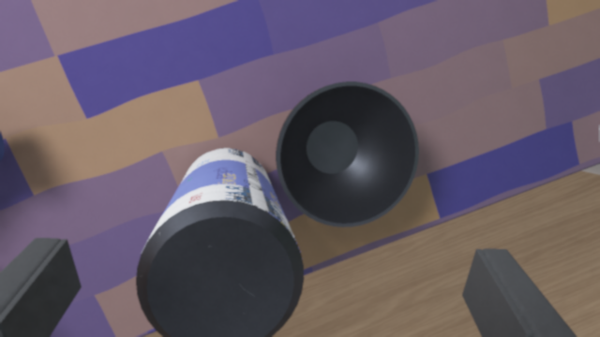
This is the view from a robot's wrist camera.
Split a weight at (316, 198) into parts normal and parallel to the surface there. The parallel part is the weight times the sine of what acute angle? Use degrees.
59°
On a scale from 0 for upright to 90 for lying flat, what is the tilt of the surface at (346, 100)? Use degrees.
35°
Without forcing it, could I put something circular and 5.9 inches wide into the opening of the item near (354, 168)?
nope
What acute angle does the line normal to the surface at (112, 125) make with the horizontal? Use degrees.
90°
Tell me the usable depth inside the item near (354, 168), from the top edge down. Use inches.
1.5 inches
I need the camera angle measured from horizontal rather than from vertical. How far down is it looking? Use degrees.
76°
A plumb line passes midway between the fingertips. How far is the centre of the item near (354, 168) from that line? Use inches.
2.1 inches
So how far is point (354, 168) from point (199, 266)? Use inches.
6.2 inches
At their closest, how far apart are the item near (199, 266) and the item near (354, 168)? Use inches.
0.2 inches
